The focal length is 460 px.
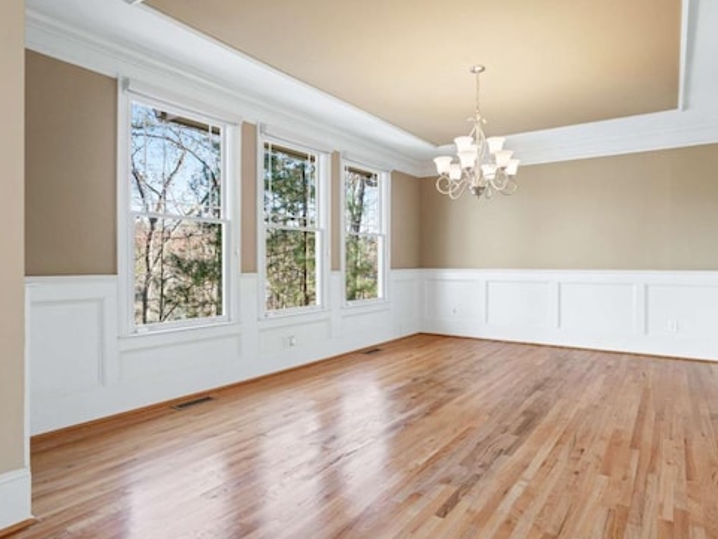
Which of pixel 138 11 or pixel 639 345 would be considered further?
pixel 639 345

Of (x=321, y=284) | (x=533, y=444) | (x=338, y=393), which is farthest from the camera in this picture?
(x=321, y=284)

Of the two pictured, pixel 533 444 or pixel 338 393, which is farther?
pixel 338 393

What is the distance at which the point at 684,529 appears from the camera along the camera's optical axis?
1.84 metres

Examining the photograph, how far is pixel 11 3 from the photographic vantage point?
2.06 metres

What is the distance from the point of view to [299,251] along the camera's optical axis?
16.6 ft

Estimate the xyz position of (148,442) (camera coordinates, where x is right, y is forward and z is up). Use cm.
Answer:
(-130, 297, -108)

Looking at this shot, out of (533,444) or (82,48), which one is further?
(82,48)

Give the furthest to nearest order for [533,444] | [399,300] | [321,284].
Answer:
[399,300]
[321,284]
[533,444]

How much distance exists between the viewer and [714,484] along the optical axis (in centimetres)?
220

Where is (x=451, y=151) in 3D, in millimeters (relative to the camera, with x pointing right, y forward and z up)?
(1306, 6313, 1648)

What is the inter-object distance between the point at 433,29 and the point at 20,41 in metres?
2.26

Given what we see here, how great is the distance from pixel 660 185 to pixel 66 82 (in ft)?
19.4

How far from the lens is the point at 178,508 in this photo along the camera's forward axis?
2.16 m

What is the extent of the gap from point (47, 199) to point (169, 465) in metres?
1.88

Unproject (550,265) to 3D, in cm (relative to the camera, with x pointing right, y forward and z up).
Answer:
(258, 600, 6)

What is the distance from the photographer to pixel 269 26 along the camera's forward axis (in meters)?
3.10

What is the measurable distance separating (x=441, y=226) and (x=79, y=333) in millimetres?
4997

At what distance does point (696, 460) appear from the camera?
247cm

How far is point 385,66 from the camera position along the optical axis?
3.65m

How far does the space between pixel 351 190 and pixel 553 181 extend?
2.70m

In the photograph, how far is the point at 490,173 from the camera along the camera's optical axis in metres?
3.65

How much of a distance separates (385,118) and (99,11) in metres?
2.79
